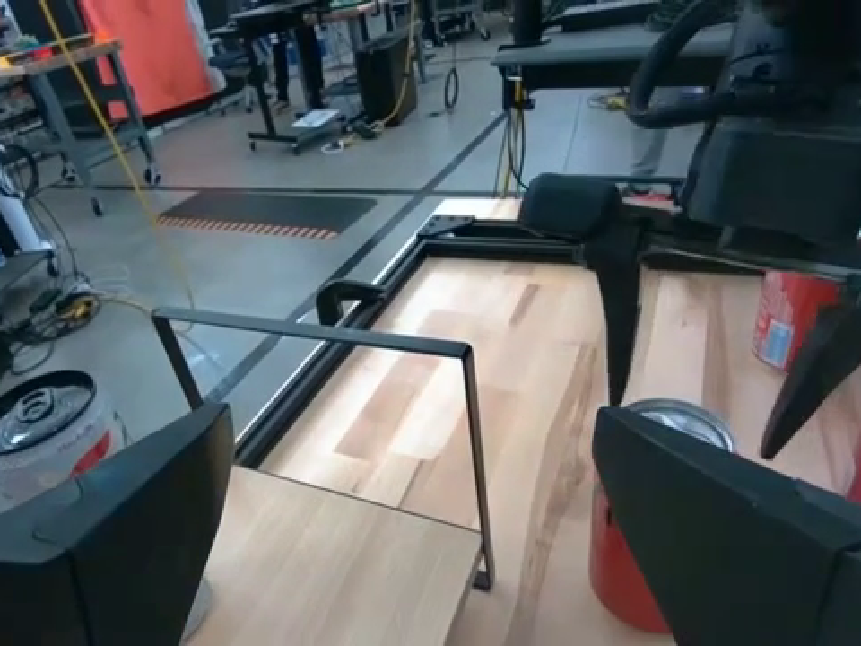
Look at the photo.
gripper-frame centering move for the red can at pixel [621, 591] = 128 millimeters to the right / 181 millimeters down
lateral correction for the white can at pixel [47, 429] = 142 millimeters to the left
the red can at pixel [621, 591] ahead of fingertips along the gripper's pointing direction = 145 millimeters
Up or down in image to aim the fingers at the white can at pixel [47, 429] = Down
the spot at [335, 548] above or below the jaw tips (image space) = Below
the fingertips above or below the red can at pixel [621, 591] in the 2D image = Above
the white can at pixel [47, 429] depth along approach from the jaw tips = 116 millimeters
